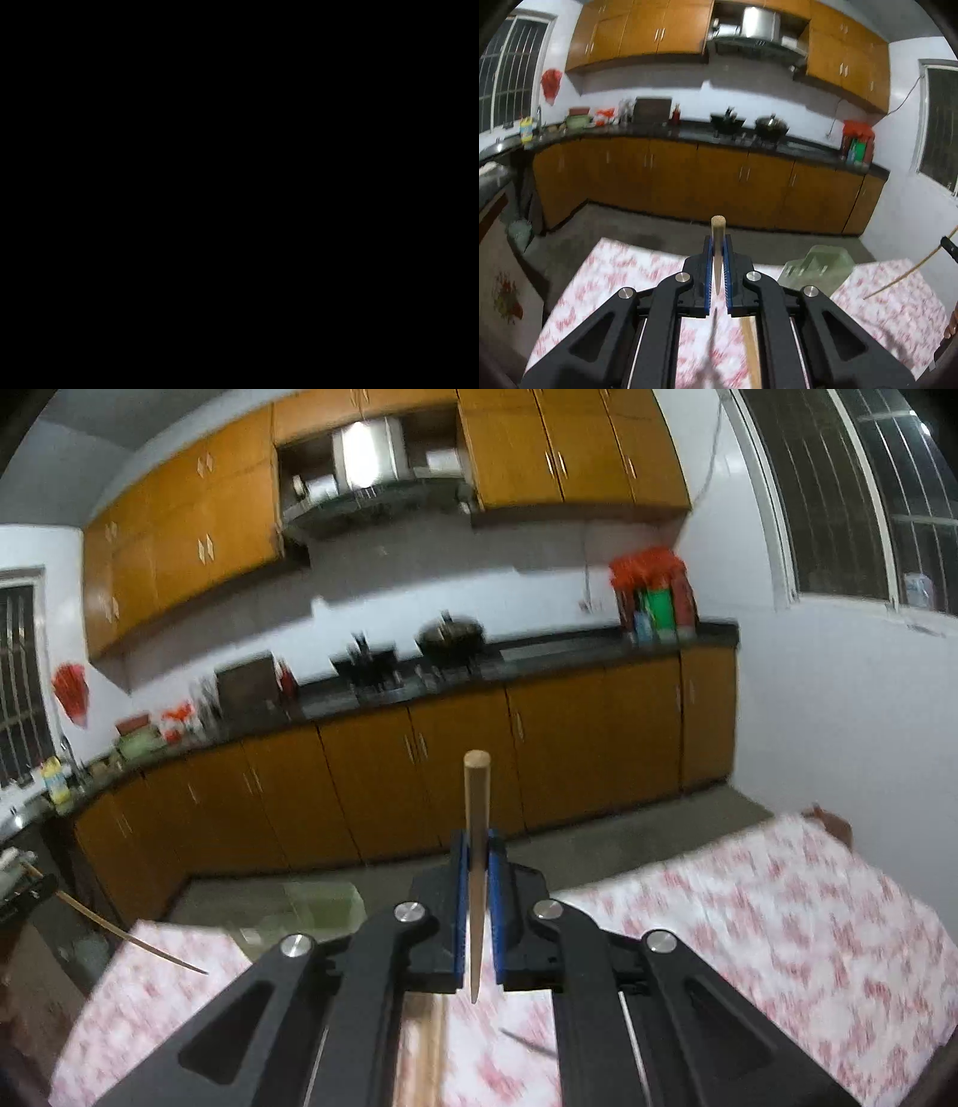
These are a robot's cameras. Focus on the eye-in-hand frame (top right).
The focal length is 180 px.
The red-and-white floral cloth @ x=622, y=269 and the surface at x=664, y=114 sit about 1.7 metres from each other.
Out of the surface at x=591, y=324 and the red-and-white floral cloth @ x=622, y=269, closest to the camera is the surface at x=591, y=324.
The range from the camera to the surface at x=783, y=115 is 1.7 metres.
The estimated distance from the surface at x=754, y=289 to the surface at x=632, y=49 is 1.9 metres.
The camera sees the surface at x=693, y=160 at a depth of 1.4 metres.
